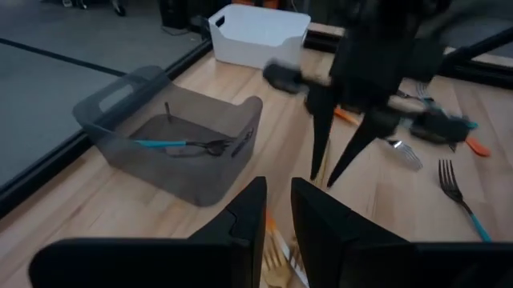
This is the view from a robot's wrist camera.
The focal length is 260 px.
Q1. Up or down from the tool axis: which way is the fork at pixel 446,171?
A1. Down.

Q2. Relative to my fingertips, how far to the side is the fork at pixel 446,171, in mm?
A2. Right: 249 mm.

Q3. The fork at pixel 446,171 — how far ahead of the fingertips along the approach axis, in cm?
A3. 22.7 cm.

